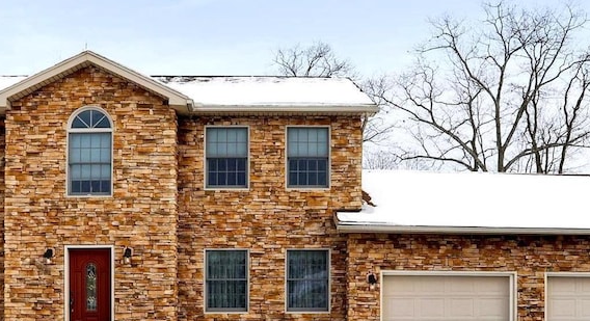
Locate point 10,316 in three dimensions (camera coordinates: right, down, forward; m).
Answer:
(-5.80, 3.18, 17.11)

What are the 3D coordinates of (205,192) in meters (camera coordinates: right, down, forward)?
(-1.94, 0.69, 18.27)

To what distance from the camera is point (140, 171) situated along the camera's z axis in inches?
685

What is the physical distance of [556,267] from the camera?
1825cm

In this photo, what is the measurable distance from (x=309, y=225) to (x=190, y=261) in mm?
2647

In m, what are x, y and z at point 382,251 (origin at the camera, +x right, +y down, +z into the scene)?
(1.81, 1.90, 17.82)

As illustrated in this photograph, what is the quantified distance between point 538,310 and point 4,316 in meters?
11.1

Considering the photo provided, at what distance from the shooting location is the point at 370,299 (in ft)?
58.0

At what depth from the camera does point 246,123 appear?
722 inches

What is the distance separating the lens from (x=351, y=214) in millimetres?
17899

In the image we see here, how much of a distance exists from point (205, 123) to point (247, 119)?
925 millimetres

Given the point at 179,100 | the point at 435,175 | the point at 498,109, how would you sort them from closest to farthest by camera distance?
the point at 179,100
the point at 435,175
the point at 498,109

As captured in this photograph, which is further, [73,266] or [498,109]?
[498,109]

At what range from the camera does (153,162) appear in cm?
1742

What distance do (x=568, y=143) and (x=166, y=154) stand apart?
25.0 m

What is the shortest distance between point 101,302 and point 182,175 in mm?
3162

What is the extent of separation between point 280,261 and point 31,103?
6195 millimetres

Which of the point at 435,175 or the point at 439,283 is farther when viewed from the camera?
the point at 435,175

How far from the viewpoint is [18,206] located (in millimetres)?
17225

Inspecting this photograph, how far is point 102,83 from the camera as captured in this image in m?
17.4

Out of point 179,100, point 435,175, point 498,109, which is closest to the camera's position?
point 179,100

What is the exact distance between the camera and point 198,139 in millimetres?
18280
